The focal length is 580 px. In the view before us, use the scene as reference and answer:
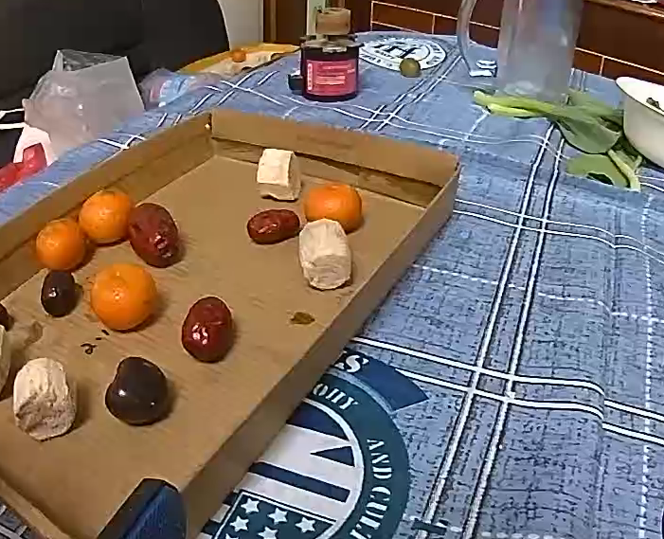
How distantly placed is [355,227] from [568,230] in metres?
0.140

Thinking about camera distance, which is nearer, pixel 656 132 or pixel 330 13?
pixel 656 132

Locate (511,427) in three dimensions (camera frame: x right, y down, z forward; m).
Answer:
(0.074, 0.066, 0.228)

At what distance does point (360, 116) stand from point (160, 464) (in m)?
0.378

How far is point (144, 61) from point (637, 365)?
1.278 metres

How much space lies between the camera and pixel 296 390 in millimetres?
224

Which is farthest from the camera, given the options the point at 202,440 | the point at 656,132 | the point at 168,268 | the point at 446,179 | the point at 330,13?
the point at 330,13

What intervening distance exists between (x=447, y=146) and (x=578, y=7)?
20.8cm

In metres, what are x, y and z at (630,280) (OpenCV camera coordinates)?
(0.174, 0.005, 0.309)

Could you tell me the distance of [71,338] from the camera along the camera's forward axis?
0.891 feet

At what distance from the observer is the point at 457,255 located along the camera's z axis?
33.6 cm

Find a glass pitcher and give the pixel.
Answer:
(538,34)

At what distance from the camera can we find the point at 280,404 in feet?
0.709

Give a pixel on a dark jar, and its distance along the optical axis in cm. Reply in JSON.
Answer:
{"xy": [331, 67], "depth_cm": 53.8}

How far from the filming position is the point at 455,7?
113.2 cm

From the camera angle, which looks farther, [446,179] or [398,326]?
[446,179]

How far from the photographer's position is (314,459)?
0.714 feet

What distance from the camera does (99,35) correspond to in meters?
1.156

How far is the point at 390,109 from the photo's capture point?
52.2 cm
